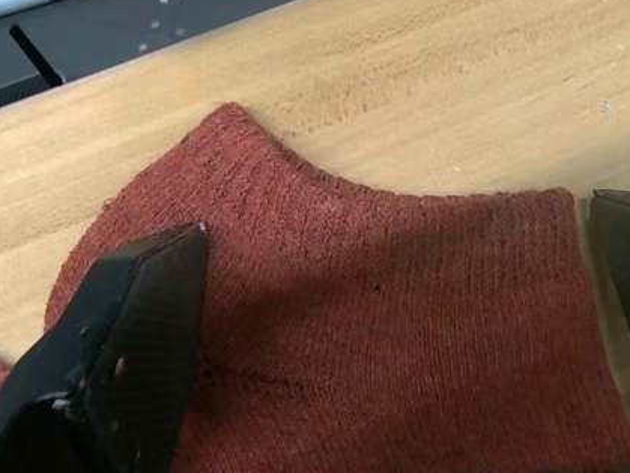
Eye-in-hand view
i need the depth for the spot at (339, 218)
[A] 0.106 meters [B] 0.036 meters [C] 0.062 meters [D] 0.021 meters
A
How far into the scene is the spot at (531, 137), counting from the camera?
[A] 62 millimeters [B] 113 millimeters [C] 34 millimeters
B
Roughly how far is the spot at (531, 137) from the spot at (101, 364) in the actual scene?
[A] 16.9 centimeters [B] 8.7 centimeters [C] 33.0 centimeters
B
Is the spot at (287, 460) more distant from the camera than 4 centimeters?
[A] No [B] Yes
B
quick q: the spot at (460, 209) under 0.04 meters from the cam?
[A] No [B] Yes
A
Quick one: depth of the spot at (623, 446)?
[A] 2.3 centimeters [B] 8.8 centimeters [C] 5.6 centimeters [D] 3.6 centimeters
B
